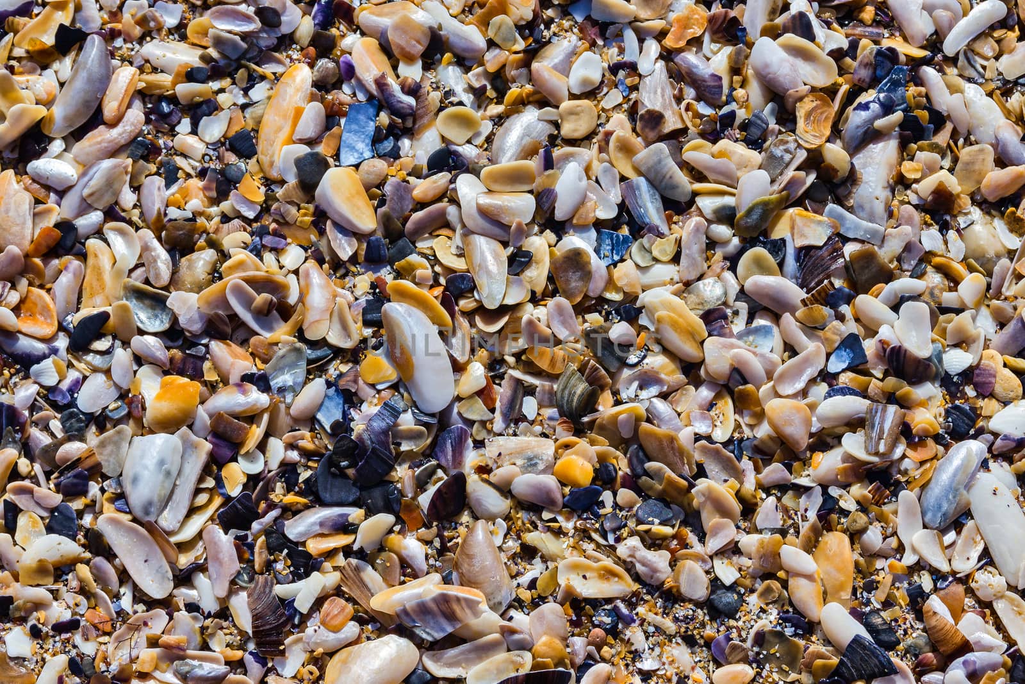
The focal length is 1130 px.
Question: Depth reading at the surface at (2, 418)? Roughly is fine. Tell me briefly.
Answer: The camera is separated from the surface at (2, 418) by 28 cm.

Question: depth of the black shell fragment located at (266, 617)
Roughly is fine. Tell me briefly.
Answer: In camera coordinates, the black shell fragment located at (266, 617) has a depth of 27 cm.

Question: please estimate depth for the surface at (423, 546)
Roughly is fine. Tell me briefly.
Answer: The surface at (423, 546) appears at a camera distance of 28 cm.

